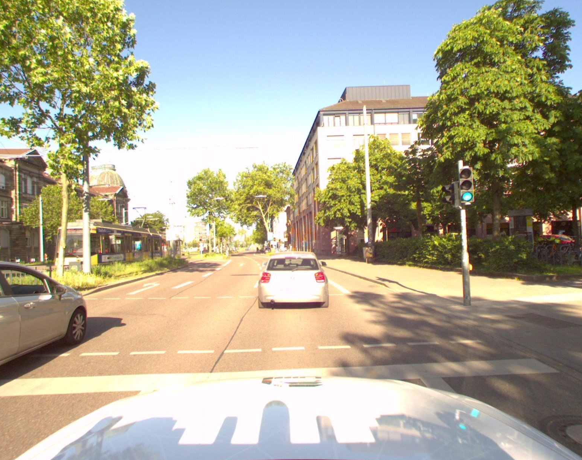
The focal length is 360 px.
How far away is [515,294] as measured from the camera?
32.4 ft

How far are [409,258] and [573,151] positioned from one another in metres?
9.65

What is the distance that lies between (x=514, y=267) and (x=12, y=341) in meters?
14.8

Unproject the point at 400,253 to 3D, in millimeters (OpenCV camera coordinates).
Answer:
(7077, 1496, 23546)

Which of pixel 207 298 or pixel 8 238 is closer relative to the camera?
pixel 207 298

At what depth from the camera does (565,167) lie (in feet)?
48.3

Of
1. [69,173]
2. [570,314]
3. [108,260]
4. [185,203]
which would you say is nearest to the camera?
[570,314]

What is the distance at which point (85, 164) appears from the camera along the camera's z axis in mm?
15950

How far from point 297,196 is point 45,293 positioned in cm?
6984

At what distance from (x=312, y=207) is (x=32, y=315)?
56.5 meters

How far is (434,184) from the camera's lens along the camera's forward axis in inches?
667

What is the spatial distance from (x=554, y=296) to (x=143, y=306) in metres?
10.8

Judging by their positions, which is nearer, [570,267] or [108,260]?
[570,267]

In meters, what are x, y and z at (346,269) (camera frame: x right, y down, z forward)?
(3.49, 2.46, 22.81)

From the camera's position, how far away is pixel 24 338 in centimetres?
455

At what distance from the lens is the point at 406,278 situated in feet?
50.6

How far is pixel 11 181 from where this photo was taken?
191 feet

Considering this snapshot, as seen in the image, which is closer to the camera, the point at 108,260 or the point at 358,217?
the point at 108,260

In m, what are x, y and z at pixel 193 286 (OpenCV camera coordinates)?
(-4.12, 2.35, 15.22)

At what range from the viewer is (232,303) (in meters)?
10.2

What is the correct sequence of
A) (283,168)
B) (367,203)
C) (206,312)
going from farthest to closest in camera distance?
(283,168), (367,203), (206,312)

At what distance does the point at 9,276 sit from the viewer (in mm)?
4768

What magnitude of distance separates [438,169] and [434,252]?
484cm
